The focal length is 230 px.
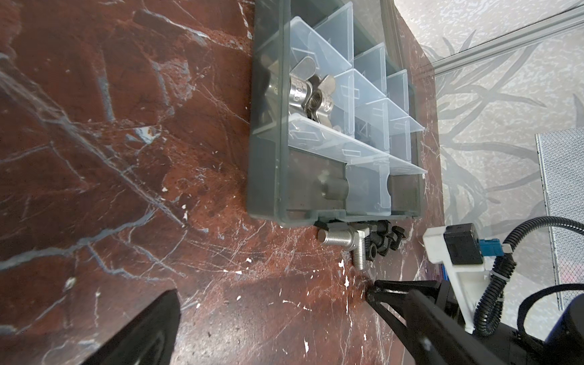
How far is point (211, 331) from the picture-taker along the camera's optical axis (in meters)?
0.158

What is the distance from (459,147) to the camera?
0.669 m

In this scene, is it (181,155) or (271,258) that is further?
(271,258)

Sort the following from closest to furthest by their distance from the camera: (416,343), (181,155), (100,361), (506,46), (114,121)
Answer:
(100,361), (416,343), (114,121), (181,155), (506,46)

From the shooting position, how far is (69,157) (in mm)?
113

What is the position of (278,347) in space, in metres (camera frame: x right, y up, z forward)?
(-0.011, -0.132, 0.199)

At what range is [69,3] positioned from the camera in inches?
4.54

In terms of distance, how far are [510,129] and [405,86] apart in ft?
1.690

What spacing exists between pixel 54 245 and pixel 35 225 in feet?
0.037

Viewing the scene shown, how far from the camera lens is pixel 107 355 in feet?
0.211

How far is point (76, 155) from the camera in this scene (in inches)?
4.52

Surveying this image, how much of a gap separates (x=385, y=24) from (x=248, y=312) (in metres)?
0.488

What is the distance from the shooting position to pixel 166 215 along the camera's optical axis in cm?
14.2

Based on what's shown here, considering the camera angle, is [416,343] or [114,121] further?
[114,121]

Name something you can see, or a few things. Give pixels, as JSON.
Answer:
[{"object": "case", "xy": [269, 149]}]

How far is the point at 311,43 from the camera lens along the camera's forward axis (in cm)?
17.3

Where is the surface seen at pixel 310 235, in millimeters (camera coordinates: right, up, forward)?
(19, -51, 236)

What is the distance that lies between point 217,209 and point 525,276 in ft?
2.526
